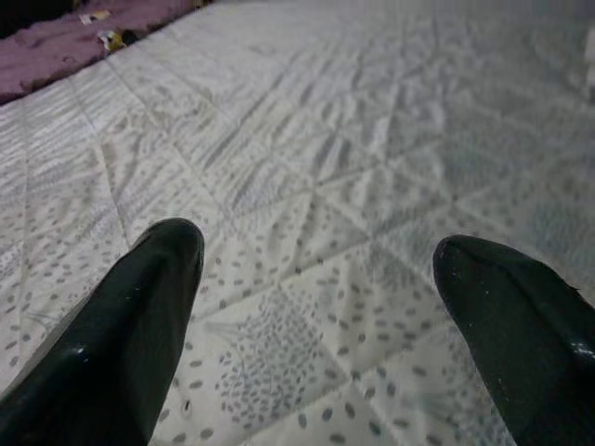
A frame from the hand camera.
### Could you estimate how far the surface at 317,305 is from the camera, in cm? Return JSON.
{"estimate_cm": 28.5}

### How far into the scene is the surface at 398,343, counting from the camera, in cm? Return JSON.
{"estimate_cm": 25.5}

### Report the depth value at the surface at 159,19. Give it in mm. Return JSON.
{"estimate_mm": 1073}

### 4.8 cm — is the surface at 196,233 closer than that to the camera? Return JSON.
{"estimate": false}

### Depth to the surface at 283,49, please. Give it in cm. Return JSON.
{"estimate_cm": 80.7}

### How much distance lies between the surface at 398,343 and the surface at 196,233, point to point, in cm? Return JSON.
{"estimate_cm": 19.7}

